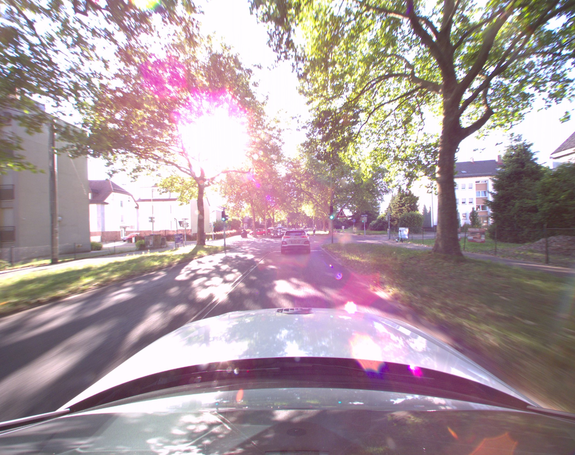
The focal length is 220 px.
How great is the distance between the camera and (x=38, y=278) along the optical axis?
6659 mm

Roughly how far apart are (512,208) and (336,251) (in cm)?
1611

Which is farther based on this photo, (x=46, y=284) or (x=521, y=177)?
(x=521, y=177)

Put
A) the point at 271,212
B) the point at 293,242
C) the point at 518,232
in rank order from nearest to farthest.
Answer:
1. the point at 293,242
2. the point at 518,232
3. the point at 271,212

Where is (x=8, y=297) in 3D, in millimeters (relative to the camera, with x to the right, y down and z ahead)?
(-6144, 1528, 4668)

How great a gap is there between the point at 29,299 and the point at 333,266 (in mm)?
8253

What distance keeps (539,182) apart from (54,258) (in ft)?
113

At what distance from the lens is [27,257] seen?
14.5 metres

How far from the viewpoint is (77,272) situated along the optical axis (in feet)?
25.9

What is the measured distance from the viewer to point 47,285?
5775 mm

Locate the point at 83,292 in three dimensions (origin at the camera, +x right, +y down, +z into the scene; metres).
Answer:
(-5.36, 1.67, 5.53)

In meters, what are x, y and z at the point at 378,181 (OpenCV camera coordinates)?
(14.41, -7.29, 35.68)

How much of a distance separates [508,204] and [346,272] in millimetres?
19717

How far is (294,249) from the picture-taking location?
13.4 meters

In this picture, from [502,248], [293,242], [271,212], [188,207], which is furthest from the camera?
[271,212]

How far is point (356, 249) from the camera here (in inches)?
489

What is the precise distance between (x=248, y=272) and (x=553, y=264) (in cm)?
1217

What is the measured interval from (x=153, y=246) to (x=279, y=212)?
46.7 m

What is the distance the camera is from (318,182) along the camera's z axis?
3264cm

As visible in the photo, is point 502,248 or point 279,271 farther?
point 502,248

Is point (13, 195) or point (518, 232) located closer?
point (13, 195)

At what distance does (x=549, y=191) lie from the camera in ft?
49.2

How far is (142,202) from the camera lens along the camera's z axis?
39478mm
